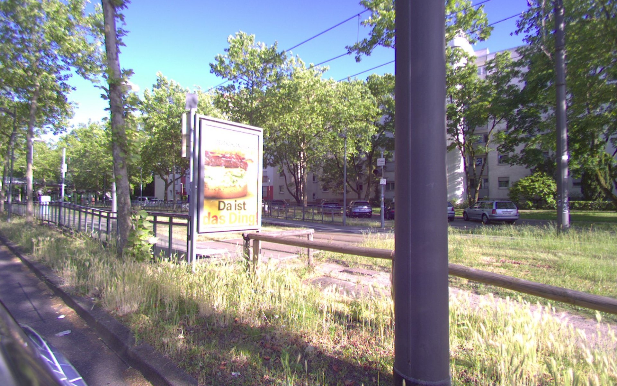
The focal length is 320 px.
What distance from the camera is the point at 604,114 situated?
61.9 feet

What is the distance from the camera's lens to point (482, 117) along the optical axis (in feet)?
108

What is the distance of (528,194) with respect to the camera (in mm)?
36280

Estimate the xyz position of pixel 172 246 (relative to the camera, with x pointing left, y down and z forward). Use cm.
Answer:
(368, 150, 897)

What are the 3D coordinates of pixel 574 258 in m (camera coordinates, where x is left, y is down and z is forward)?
(-5.26, 1.26, 6.22)

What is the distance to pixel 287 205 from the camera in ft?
63.4

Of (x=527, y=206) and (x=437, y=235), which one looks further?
(x=527, y=206)

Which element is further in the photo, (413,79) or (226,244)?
(226,244)

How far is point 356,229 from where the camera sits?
15049mm

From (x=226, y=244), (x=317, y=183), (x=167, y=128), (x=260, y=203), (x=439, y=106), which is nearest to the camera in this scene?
(x=439, y=106)

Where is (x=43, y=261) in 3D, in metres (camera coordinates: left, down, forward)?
(5.59, 1.45, 6.89)

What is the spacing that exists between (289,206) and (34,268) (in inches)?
540

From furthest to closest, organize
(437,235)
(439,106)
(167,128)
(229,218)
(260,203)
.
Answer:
(167,128)
(437,235)
(260,203)
(229,218)
(439,106)

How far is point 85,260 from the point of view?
6.10m

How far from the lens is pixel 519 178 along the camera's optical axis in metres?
36.9

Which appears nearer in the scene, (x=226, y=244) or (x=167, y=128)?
(x=226, y=244)

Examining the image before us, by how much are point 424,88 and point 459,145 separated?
1325 inches

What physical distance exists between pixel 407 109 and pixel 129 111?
16.8 feet

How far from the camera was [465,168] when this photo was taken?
38917 mm

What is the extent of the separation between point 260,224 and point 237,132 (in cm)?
176

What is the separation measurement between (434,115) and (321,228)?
13.6m

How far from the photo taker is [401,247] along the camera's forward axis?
8562 mm

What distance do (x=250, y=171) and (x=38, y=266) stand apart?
15.1 ft
